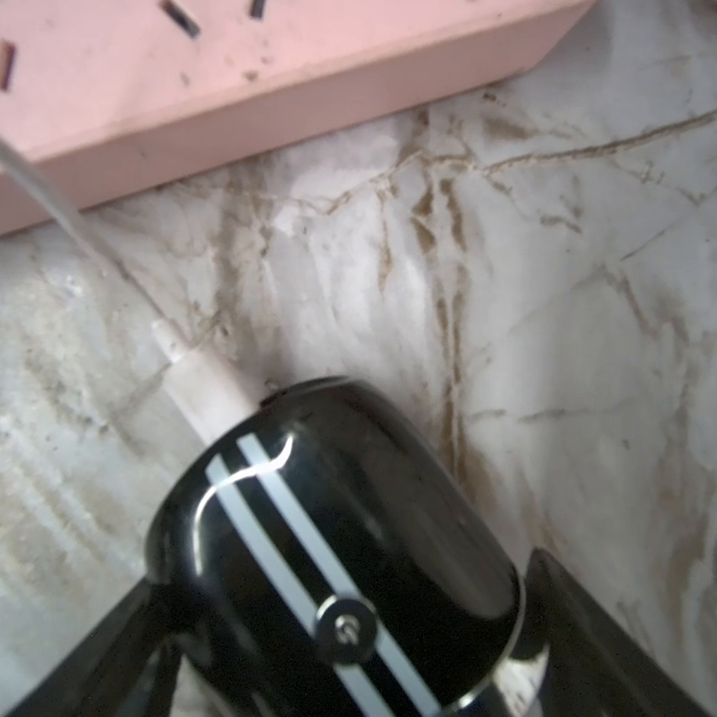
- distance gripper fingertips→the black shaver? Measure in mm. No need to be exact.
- Around 30 mm
